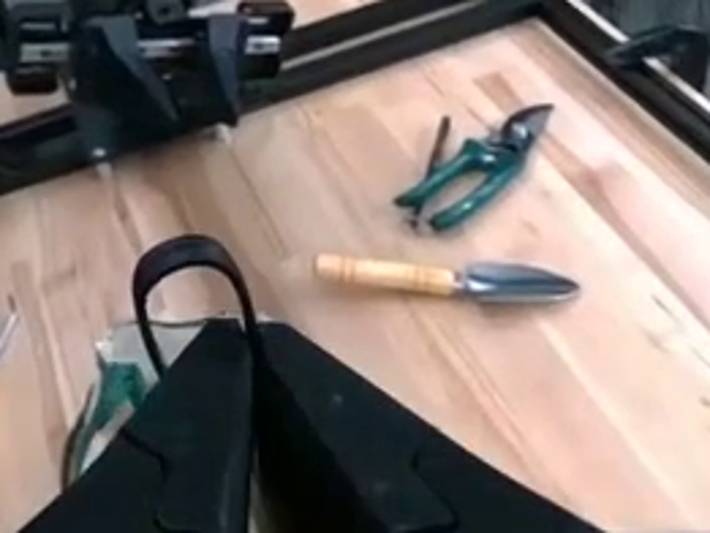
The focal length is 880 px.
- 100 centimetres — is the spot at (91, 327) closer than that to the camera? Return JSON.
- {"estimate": true}
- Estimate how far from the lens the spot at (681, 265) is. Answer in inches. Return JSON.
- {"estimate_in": 25.1}
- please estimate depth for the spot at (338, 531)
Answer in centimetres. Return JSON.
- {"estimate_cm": 7.1}
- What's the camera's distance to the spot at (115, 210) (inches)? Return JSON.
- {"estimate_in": 27.6}
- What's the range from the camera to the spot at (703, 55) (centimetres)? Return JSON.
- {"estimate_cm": 76.5}
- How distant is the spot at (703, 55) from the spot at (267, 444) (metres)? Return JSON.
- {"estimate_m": 0.755}
